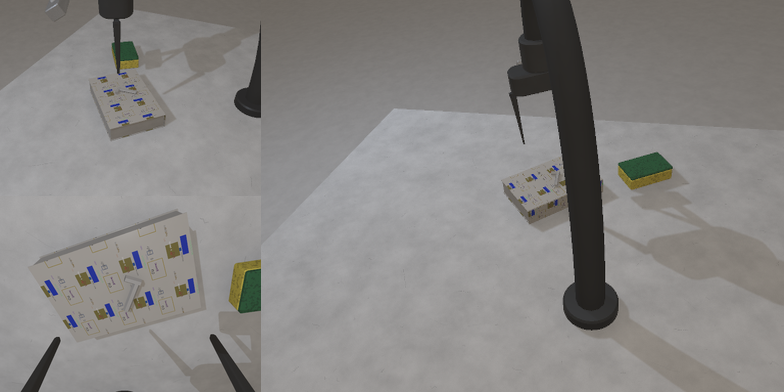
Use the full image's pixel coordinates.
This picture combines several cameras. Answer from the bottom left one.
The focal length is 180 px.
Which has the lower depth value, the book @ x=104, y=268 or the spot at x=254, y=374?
That would be the book @ x=104, y=268.

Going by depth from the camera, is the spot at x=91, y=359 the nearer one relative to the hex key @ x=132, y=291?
No.

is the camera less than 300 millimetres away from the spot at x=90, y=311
Yes.

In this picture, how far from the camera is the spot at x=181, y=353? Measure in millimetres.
It's about 336 millimetres away.

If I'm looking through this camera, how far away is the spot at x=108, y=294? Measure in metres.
0.225 metres from the camera.

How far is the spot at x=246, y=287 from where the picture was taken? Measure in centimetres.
Maybe 23.3 centimetres.

